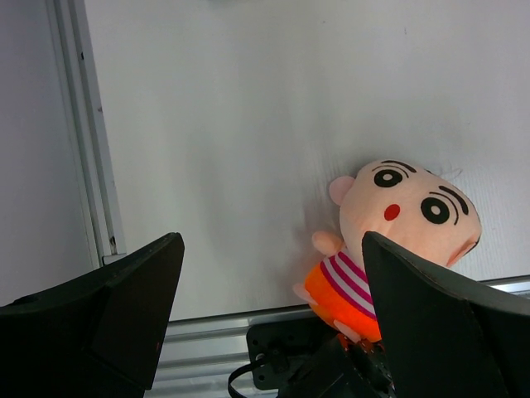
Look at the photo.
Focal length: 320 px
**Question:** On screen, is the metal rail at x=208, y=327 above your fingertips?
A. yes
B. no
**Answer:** B. no

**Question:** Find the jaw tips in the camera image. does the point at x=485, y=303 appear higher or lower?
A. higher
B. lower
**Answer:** B. lower

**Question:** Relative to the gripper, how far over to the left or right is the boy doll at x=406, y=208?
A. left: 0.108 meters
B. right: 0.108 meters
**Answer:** B. right: 0.108 meters

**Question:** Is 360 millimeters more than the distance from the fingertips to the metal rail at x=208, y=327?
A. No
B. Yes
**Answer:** B. Yes

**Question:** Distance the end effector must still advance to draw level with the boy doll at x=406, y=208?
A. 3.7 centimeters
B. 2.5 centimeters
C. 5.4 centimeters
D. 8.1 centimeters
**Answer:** D. 8.1 centimeters

